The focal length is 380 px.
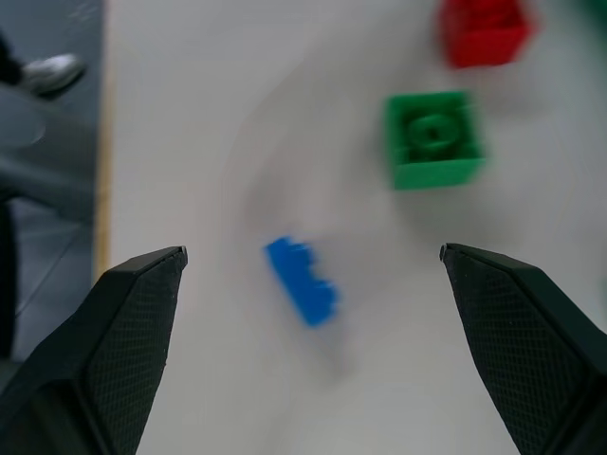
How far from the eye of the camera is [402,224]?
177 millimetres

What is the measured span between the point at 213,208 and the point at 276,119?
61mm

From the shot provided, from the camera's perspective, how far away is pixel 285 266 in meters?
0.165

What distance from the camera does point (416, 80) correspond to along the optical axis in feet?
0.662

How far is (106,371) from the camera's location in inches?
2.38

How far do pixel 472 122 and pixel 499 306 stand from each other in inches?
4.71

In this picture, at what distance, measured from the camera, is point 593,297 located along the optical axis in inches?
6.25

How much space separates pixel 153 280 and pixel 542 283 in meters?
0.079

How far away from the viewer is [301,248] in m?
0.168

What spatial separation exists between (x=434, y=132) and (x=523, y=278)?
12.1cm

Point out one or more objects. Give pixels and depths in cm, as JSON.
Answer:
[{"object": "blue block", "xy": [302, 282], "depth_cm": 16.3}, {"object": "red block", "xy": [482, 31], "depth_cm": 18.5}, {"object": "green block", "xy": [433, 140], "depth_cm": 17.6}]

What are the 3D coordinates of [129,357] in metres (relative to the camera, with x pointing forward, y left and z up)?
(0.069, 0.031, -0.024)

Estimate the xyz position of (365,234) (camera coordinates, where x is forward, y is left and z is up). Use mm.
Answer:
(178, -32, -4)

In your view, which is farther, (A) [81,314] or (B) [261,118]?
(B) [261,118]

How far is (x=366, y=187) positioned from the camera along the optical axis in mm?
186

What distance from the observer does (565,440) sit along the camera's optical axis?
61 millimetres

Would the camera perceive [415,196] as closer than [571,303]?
No
